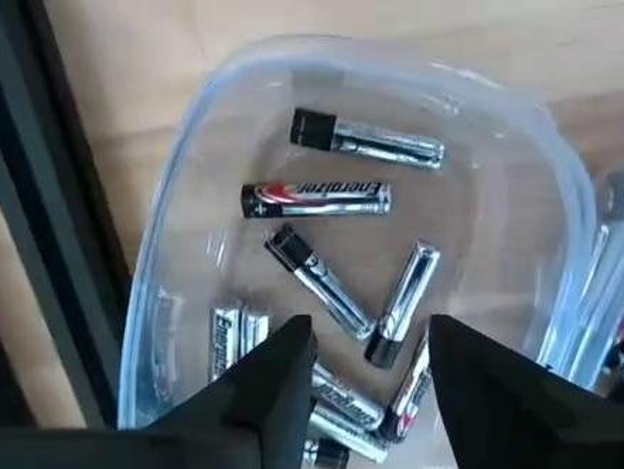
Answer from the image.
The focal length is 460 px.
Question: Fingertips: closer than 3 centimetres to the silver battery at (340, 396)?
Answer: Nope

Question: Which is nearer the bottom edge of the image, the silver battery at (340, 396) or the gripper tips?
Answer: The silver battery at (340, 396)

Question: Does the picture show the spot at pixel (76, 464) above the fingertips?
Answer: Nope

